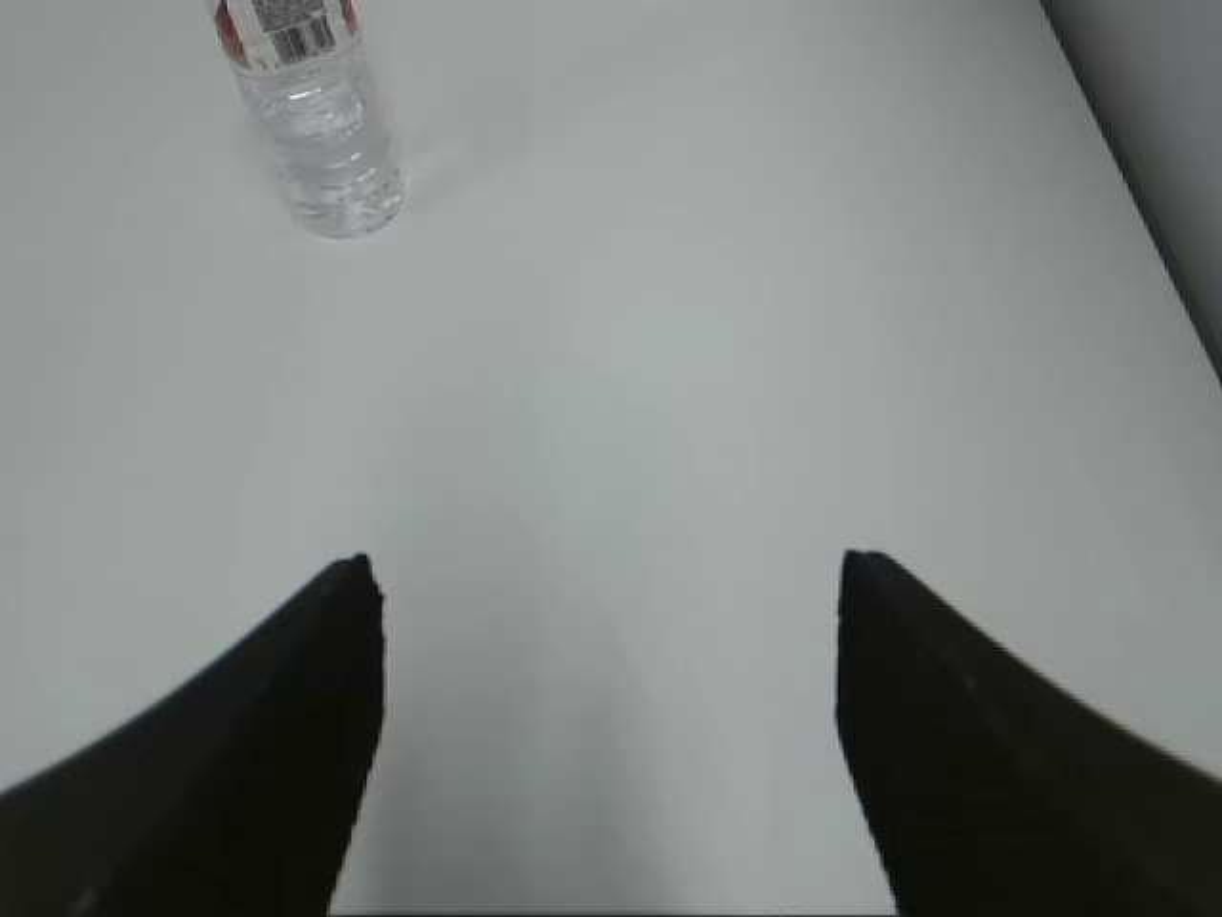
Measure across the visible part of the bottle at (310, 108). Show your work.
True size ≈ 6.1 cm
Endpoints: (259, 126), (375, 87)
Size in pixels = √((375 − 259)² + (126 − 87)²) = 122 px
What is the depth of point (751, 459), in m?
0.421
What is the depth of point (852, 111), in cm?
56.0
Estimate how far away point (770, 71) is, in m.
0.583
